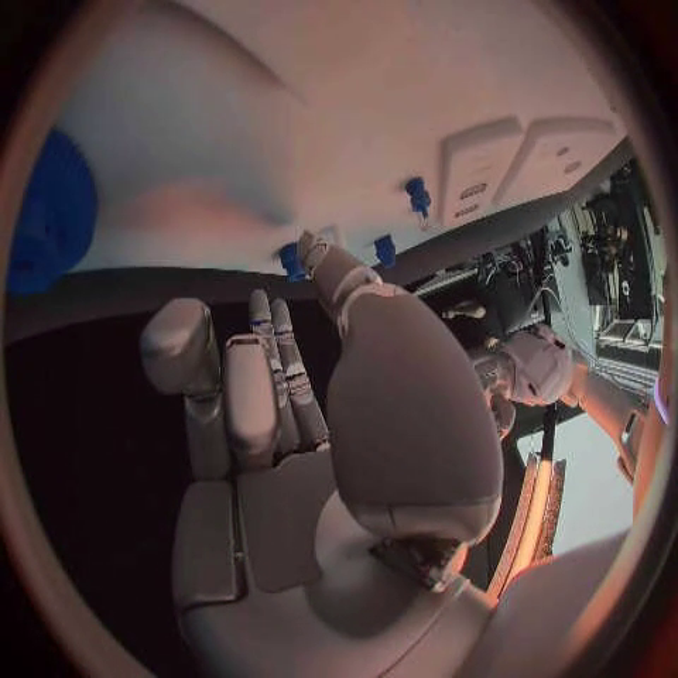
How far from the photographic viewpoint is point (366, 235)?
6.65 inches

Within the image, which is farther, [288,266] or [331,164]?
[288,266]

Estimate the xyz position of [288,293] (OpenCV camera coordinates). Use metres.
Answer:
(-0.069, -0.056, 0.287)

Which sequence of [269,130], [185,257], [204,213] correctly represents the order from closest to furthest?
[269,130]
[204,213]
[185,257]

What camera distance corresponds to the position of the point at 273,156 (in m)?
0.063

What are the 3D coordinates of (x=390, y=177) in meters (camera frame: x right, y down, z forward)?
(0.035, -0.079, 0.098)

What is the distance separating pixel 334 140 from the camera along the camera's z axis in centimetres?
6.5

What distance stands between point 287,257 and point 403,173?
0.313 feet

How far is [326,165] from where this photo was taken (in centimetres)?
7.9

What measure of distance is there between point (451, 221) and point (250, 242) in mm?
189

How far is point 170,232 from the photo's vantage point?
2.81 inches

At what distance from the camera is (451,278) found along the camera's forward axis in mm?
1304

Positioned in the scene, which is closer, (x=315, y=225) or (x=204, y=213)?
(x=204, y=213)

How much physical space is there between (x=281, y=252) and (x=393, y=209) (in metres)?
0.094

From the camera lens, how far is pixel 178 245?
0.272 ft

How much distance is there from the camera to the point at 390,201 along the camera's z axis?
0.124m

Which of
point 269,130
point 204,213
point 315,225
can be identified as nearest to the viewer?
point 269,130

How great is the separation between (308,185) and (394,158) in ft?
0.159

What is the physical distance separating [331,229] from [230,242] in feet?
0.246

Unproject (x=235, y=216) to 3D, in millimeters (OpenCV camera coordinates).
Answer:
(-53, -53, 88)

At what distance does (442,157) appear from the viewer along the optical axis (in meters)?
0.084

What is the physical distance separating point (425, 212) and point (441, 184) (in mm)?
28
